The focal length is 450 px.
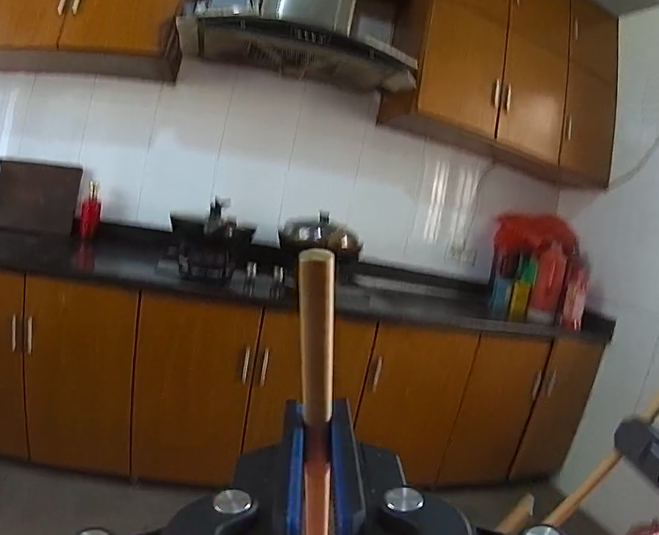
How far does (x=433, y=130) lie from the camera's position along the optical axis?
182.0 cm

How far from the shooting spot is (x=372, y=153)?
6.449 ft

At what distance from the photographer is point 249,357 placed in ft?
4.496

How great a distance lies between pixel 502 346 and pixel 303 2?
149.9 centimetres

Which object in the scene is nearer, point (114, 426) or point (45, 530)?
point (45, 530)

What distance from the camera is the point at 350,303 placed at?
1.484 metres

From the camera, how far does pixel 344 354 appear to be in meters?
1.452

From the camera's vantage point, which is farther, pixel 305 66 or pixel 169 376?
pixel 305 66

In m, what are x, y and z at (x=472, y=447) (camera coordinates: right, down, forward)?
(0.584, 0.719, 1.665)

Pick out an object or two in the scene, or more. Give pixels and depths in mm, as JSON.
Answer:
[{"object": "wooden chopstick", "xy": [316, 338], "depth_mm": 95}]

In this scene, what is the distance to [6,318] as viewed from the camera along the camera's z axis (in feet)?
3.734

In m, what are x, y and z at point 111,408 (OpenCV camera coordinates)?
(-0.699, 0.442, 1.276)

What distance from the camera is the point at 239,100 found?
1784 millimetres

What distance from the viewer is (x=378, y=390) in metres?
1.507

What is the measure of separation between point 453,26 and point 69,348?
181.3 centimetres

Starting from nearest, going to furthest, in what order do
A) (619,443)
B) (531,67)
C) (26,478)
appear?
1. (619,443)
2. (26,478)
3. (531,67)

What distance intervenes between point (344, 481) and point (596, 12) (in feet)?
8.442

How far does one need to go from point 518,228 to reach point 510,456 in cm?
106.1
